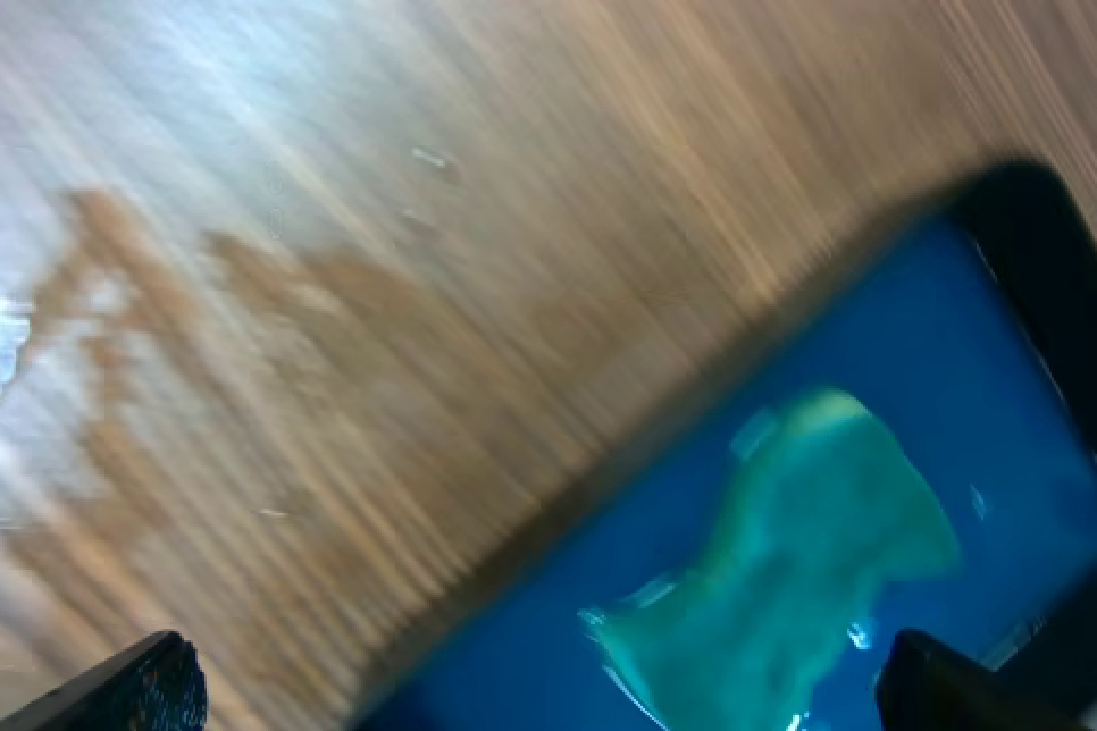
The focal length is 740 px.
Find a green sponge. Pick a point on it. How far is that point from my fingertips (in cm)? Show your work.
Where the fingertips would meet: at (533, 671), depth ≈ 9.5 cm
Green sponge: at (725, 643), depth ≈ 22.8 cm
Ahead = object depth − fingertip depth = 22.8 − 9.5 = 13.3 cm
Right of the fingertips ≈ 5.8 cm
Down from the fingertips ≈ 3.8 cm
Straight-line distance = √(ahead² + right² + down²) = √(13.3² + 5.8² + 3.8²) = 15.0 cm
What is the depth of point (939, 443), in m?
0.26
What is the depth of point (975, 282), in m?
0.25
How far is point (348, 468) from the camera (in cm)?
22.1
